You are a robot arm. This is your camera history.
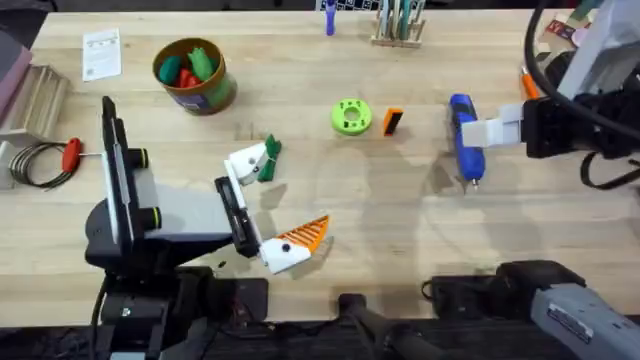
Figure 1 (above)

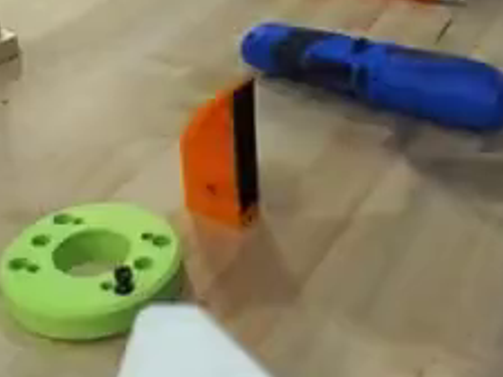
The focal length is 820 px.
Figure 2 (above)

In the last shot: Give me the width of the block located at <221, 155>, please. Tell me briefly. Close to 42 millimeters.
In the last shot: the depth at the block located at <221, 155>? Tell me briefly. About 440 millimeters from the camera.
